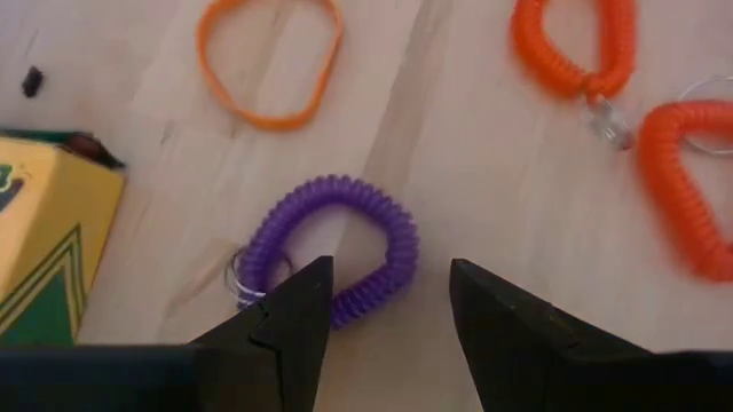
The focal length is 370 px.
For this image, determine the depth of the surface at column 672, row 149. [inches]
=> 4.4 in
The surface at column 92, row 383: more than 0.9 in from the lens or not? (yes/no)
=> yes
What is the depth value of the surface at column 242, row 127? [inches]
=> 5.1 in
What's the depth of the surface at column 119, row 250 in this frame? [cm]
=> 12.4 cm
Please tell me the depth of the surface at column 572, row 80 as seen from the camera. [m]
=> 0.120 m
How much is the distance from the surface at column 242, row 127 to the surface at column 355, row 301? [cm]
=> 7.2 cm
